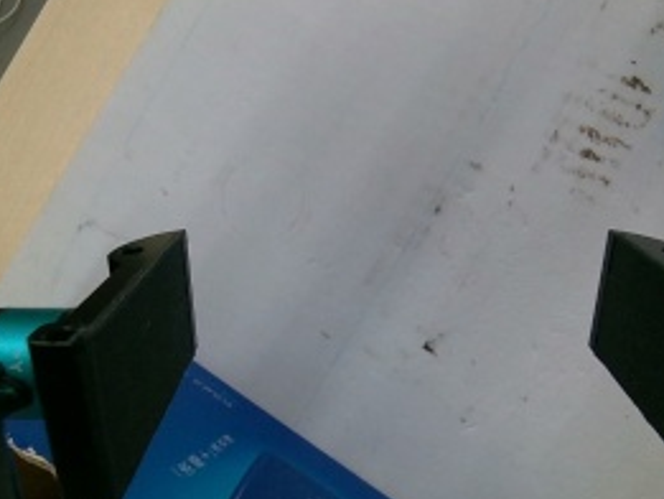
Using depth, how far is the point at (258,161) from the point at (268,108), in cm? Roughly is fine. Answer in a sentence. Between the point at (258,161) and the point at (268,108), the distance is 3 cm.
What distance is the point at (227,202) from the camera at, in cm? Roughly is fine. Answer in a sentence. The distance from the camera to the point at (227,202) is 33 cm.
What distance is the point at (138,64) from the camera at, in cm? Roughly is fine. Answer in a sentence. The z-distance from the camera to the point at (138,64) is 34 cm.
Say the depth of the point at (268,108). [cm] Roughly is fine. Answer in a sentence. From where the picture was taken, the point at (268,108) is about 33 cm away.
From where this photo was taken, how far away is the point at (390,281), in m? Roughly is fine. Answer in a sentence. From where the picture was taken, the point at (390,281) is about 0.31 m away.
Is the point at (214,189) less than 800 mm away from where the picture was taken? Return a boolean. True
